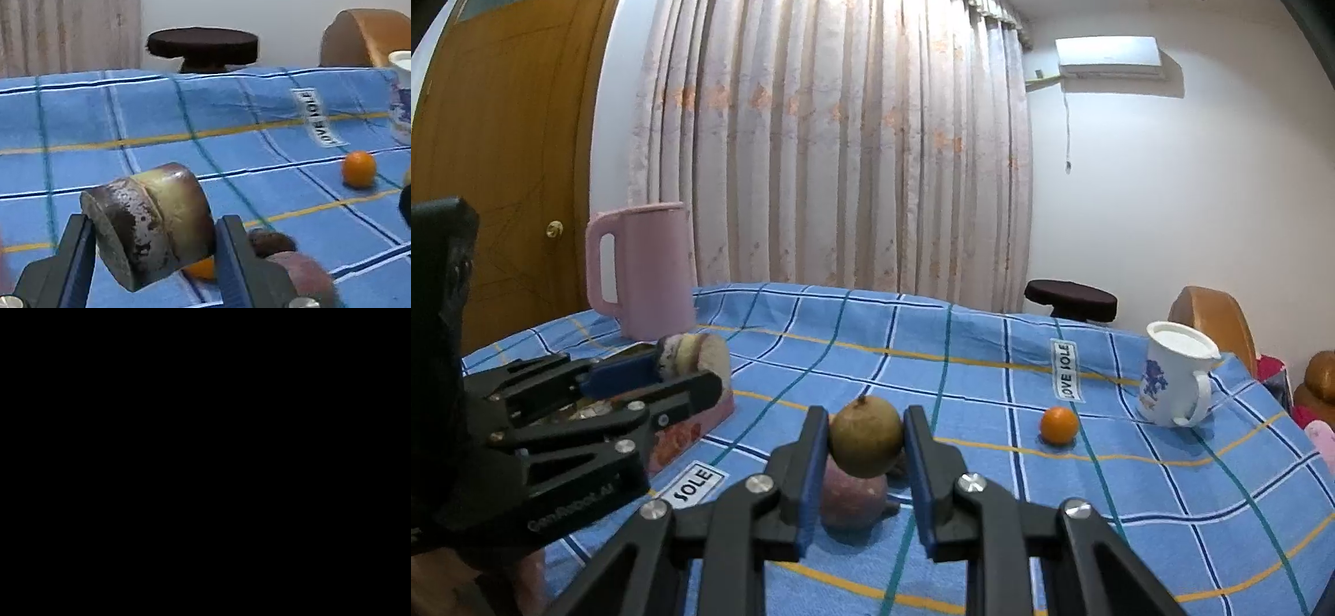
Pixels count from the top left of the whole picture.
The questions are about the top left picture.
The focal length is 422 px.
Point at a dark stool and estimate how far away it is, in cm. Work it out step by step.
Position in the image: (202, 44)
Opposite edges: (146, 49), (258, 49)
Span in pixels = 258 - 146 = 112 px
Actual span ~ 59.7 cm
Distance = focal length * actual span / span in pixels = 422 * 59.7 / 112 = 224.9 cm
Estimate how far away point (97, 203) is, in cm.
11.1
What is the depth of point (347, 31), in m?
1.553
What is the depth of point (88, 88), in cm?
46.8
